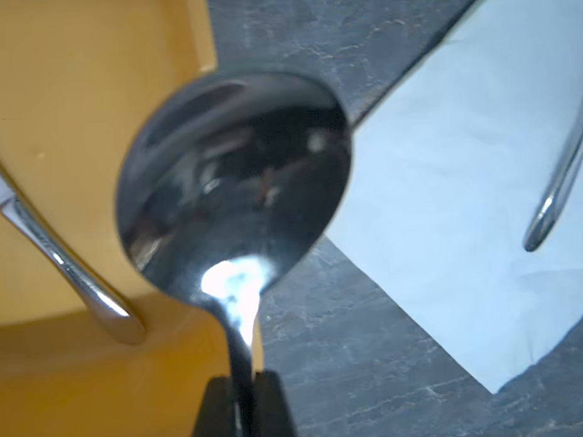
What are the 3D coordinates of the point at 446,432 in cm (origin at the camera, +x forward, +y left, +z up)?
(34.4, -10.7, -14.0)

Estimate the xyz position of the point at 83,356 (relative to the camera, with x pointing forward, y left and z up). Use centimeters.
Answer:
(22.2, 11.1, -6.8)

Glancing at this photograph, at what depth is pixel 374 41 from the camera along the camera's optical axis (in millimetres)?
201

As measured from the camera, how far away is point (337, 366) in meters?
0.287

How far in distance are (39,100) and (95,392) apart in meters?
0.136

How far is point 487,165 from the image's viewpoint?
246 millimetres

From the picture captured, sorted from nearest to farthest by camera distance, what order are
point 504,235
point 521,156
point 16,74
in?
point 16,74
point 521,156
point 504,235

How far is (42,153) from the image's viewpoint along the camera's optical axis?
0.177 m

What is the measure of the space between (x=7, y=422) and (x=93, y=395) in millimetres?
39

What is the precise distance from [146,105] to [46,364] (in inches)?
5.50

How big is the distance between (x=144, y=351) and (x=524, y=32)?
0.244 metres

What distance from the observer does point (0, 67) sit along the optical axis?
157mm

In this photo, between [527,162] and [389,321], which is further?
[389,321]

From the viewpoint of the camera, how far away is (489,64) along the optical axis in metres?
0.218

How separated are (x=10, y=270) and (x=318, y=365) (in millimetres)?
185

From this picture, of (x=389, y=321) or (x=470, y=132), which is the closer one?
(x=470, y=132)

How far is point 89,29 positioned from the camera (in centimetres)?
16.0

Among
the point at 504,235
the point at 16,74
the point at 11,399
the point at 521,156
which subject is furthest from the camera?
the point at 504,235

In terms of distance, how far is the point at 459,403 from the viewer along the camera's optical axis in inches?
13.10

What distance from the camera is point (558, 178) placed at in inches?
10.25

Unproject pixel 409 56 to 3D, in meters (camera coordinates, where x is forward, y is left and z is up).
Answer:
(0.209, -0.056, 0.075)

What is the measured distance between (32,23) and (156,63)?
52 mm

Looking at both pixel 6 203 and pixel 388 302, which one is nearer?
pixel 6 203
